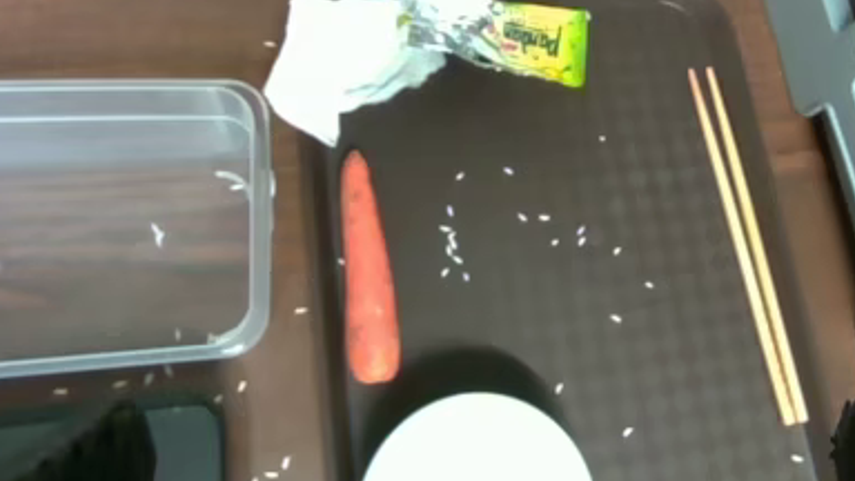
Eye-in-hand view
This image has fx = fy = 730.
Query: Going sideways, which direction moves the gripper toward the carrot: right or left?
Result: Left
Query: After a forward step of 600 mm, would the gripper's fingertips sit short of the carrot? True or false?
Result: False
